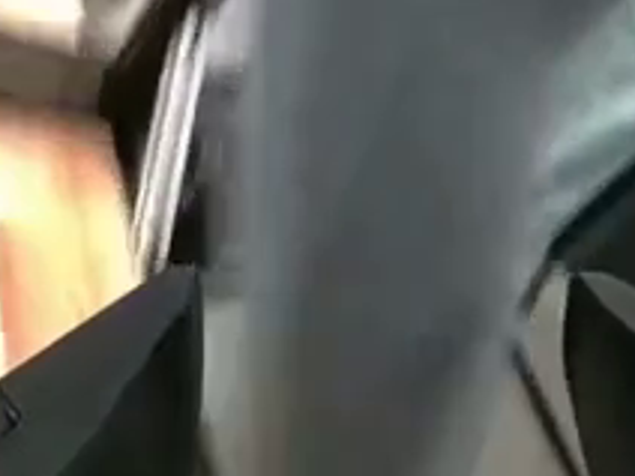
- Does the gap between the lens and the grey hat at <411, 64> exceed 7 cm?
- yes
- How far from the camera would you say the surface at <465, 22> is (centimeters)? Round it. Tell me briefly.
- Measured from the camera, the surface at <465, 22> is 9 cm away.
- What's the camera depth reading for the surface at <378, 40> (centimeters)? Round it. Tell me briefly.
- The surface at <378, 40> appears at a camera distance of 9 cm.
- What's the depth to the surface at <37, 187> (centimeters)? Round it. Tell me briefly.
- From the lens, the surface at <37, 187> is about 62 cm away.
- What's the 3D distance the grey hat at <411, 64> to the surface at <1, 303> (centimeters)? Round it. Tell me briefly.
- The grey hat at <411, 64> and the surface at <1, 303> sit about 49 cm from each other.
